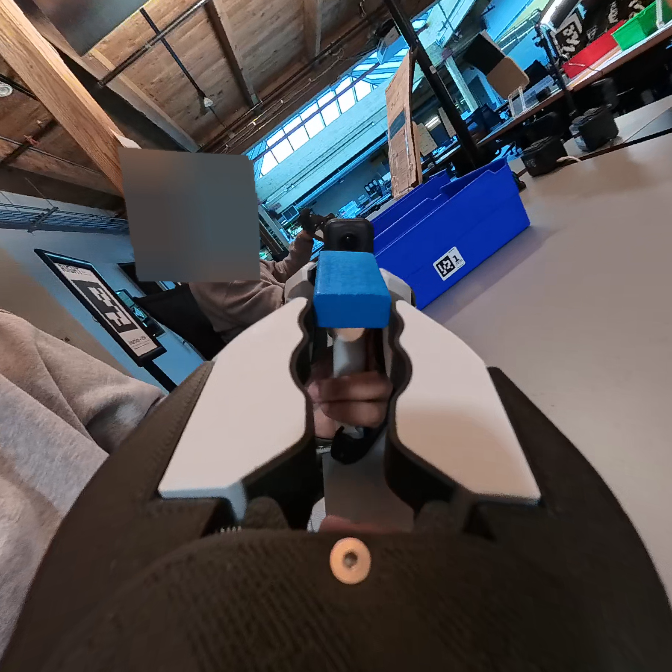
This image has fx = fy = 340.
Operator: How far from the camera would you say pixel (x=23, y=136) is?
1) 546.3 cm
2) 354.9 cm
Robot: 2) 354.9 cm
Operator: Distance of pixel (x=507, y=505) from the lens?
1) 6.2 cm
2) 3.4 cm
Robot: 1) 6.2 cm
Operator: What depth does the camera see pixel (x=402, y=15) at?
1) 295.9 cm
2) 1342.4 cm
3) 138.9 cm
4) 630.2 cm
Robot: 3) 138.9 cm
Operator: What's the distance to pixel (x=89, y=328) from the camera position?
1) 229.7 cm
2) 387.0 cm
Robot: 2) 387.0 cm
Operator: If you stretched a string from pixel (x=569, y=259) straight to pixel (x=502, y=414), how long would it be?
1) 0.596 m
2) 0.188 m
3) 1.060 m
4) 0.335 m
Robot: 4) 0.335 m
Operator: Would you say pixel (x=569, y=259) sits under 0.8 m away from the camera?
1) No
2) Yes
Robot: 2) Yes
